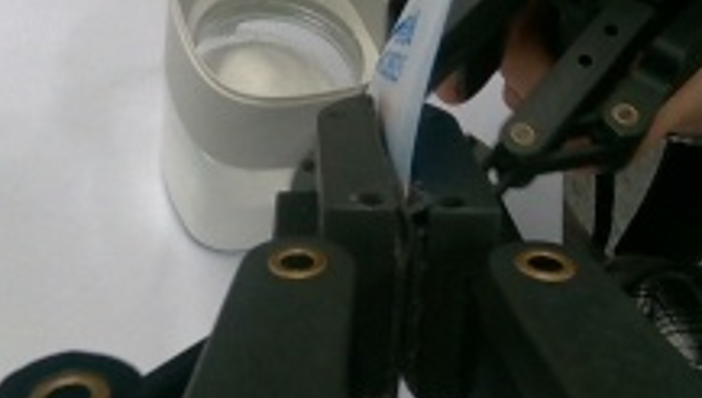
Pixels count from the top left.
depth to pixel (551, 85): 17 cm
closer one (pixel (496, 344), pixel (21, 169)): pixel (496, 344)
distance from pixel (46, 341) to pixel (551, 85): 20 cm
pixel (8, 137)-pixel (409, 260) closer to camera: pixel (409, 260)
